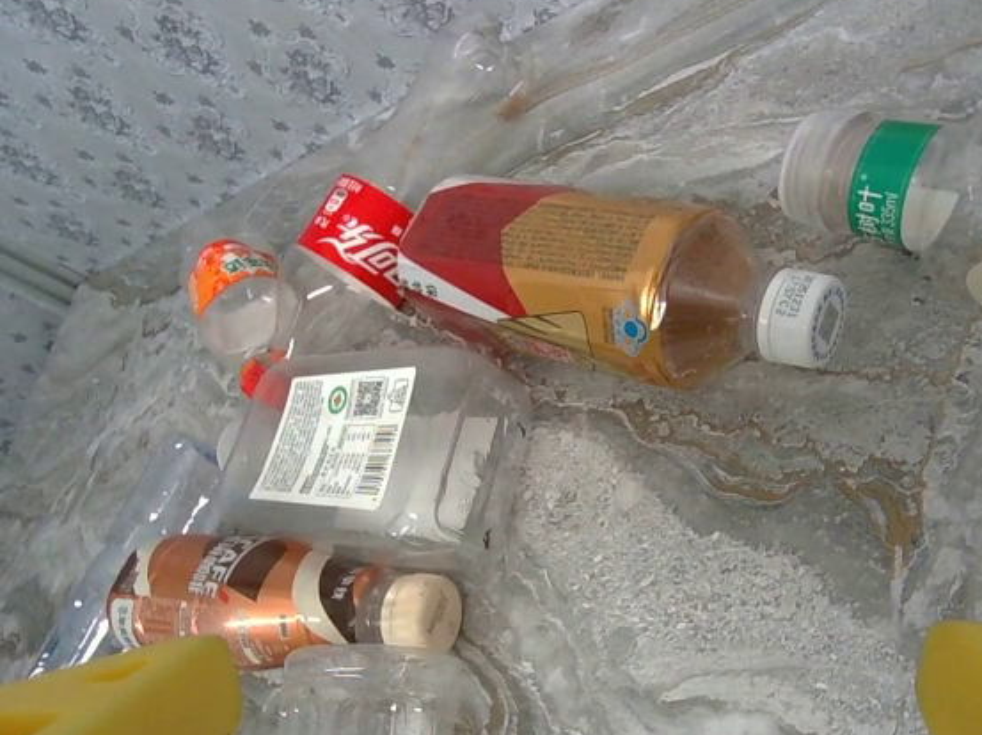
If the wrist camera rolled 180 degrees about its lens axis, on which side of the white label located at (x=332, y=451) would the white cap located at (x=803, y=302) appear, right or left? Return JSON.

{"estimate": "left"}

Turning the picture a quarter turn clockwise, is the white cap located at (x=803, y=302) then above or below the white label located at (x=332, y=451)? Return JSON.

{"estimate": "below"}

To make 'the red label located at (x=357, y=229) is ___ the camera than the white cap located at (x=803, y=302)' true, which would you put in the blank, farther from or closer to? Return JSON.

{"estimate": "farther from"}

